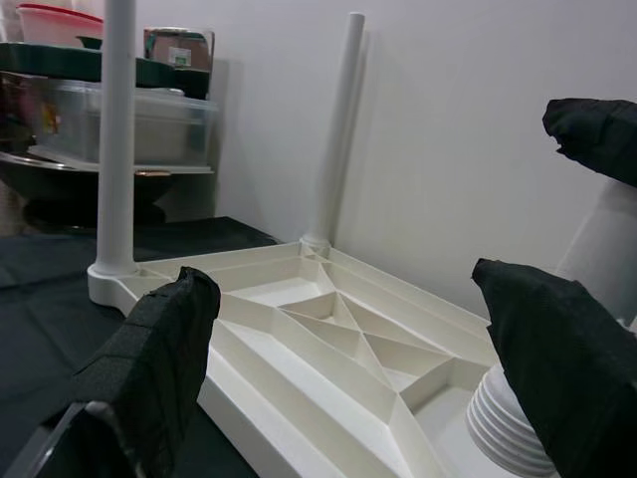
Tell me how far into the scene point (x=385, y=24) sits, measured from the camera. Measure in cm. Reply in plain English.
Along the camera's viewing axis, point (x=385, y=24) is 58.9 cm out.
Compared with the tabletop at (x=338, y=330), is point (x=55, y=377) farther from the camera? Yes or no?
no
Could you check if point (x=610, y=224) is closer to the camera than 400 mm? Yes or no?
yes
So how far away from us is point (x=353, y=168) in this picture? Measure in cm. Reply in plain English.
The camera sees point (x=353, y=168) at a depth of 64.8 cm.
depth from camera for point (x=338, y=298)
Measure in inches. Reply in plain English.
From the viewpoint of this photo, point (x=338, y=298) is 19.1 in away.
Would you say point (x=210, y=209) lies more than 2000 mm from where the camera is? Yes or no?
no
